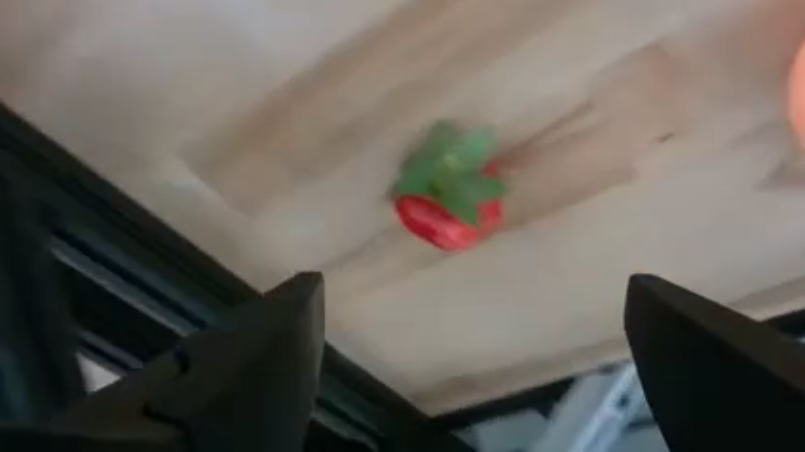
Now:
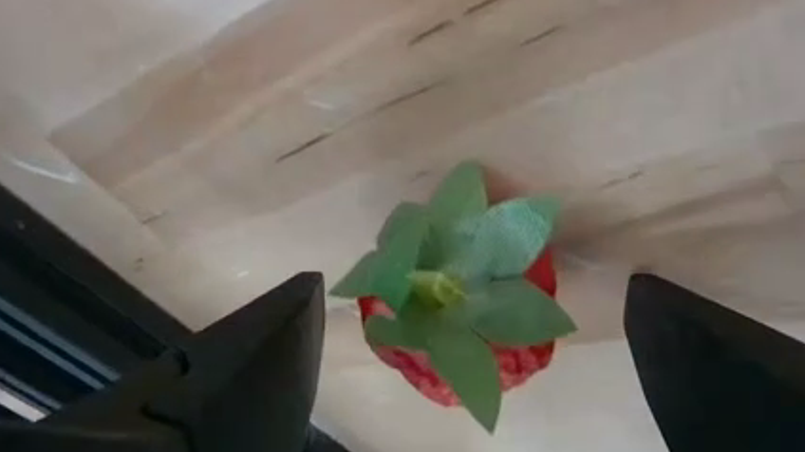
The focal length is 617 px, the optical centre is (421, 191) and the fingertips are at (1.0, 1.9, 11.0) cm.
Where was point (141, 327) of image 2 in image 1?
[225, 287]
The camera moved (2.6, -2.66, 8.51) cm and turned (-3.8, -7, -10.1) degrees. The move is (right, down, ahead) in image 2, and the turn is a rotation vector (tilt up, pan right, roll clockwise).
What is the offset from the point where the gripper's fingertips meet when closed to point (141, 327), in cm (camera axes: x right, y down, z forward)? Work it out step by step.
Match in image 1: (225, 287)
Lens distortion: small
With the camera's turn undone = (225, 287) rotated by (3.8, 7, 10.1) degrees = (296, 215)
Disparity in x = 296 − 141 = 155 px
Pixels from centre = 296 − 421 = -125 px
Depth = (focal length × move right − pixels from centre × move ahead) ÷ disparity = (617 × 2.6 − (-125) × 8.51) ÷ 155 = (1604.2 − (-1063.75)) ÷ 155 = 2667.95 ÷ 155 = 17.2 cm
Right of the camera = (x − centre x) × depth ÷ focal length = (141 − 421) × 17.2 ÷ 617 = -7.8 cm
Down from the camera = (y − centre y) × depth ÷ focal length = (327 − 191) × 17.2 ÷ 617 = 3.8 cm
From the fingertips = (right, down, depth) − fingertips = (-7.8, 3.8, 17.2) − (1.0, 1.9, 11.0) = (-8.8, 1.9, 6.2) cm
Between the fingers? no
